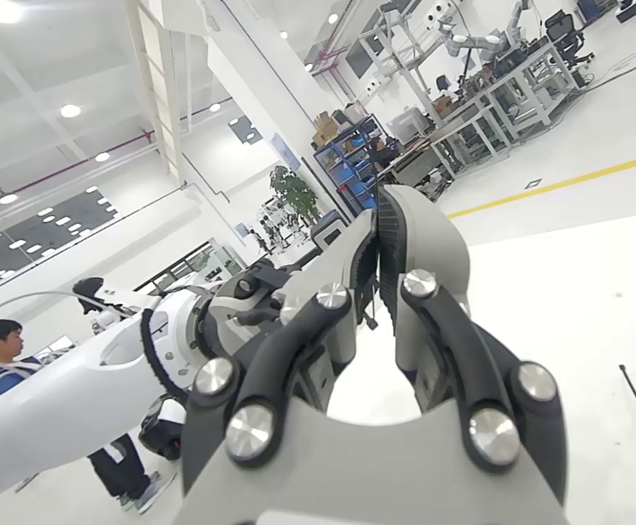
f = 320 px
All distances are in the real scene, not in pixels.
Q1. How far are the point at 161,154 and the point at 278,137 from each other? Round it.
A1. 401 centimeters

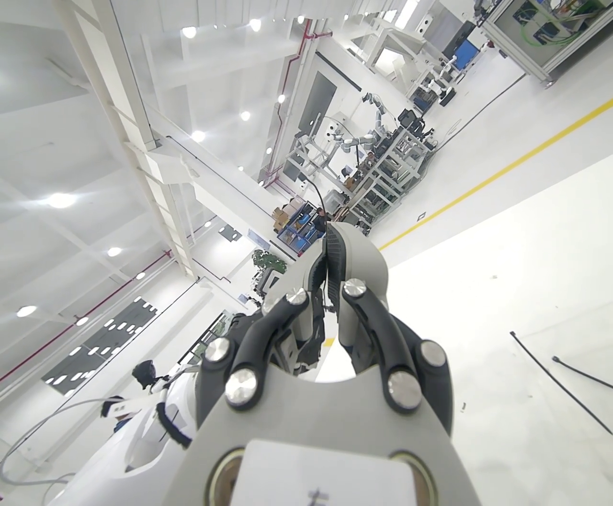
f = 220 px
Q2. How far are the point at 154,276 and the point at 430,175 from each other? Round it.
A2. 754 centimeters

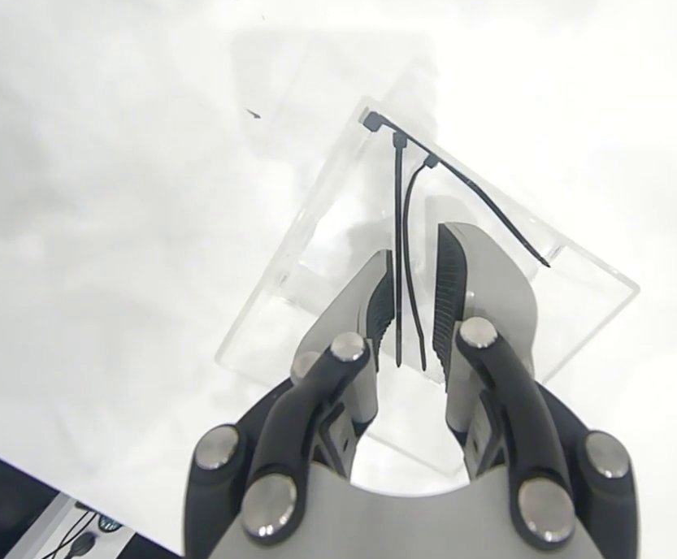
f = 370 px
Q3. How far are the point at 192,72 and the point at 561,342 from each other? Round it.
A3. 18 centimeters

